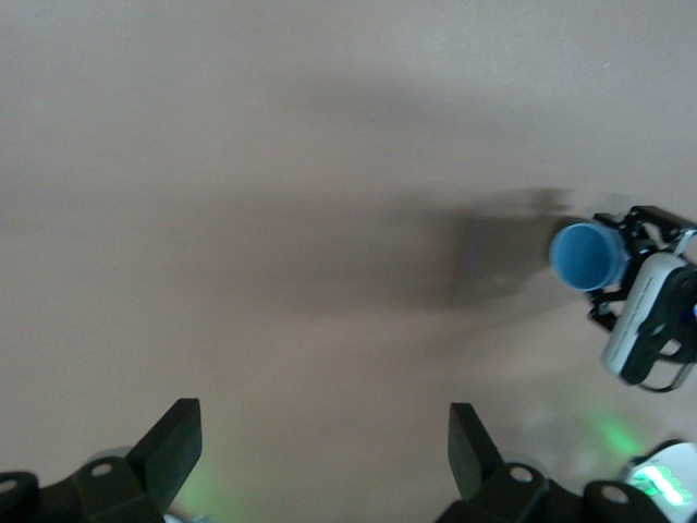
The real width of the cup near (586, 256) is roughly 0.083m.
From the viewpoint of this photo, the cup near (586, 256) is 0.496m away.
